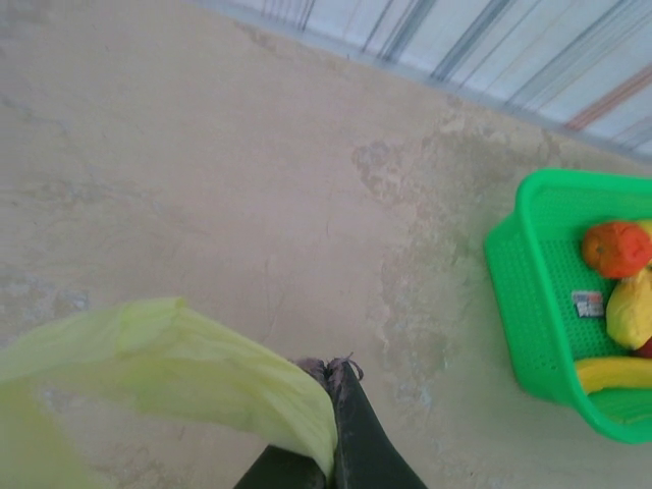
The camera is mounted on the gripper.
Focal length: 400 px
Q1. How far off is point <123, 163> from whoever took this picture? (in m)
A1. 0.361 m.

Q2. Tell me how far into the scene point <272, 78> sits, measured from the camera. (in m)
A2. 0.454 m.

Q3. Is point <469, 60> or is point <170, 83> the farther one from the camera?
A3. Point <469, 60>.

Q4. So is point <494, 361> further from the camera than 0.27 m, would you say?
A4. Yes.

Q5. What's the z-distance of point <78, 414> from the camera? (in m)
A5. 0.287 m.

